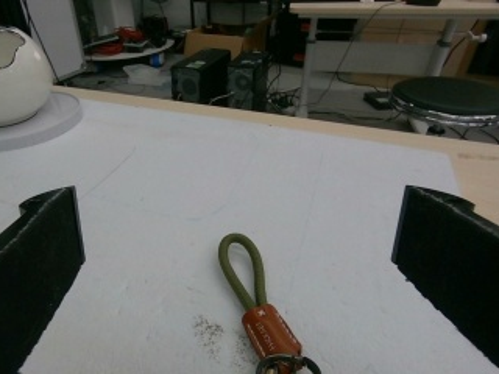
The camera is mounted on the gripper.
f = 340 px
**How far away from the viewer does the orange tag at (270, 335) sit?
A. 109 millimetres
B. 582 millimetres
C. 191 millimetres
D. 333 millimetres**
C

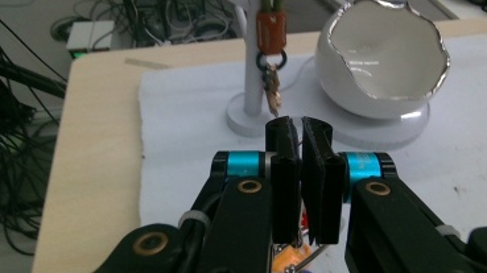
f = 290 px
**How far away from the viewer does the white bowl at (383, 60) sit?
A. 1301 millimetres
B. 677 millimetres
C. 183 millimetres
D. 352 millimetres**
D

